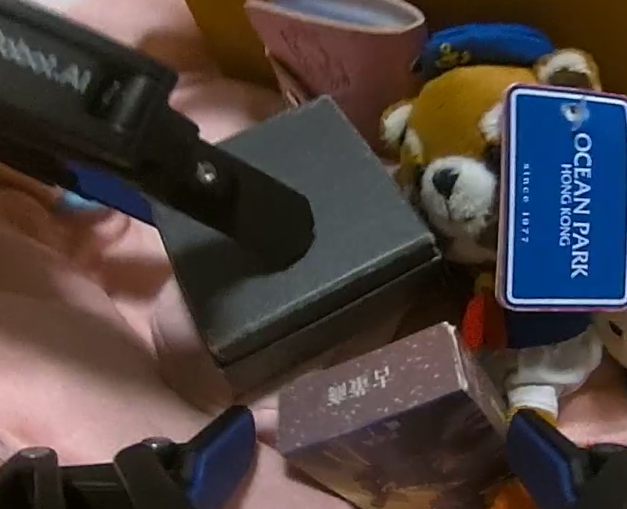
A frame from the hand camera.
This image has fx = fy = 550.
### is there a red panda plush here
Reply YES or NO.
YES

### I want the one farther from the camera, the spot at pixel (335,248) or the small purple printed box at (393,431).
the spot at pixel (335,248)

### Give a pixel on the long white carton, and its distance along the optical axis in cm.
There isn't a long white carton in this view.

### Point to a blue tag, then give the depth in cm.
(571,201), 13.3 centimeters

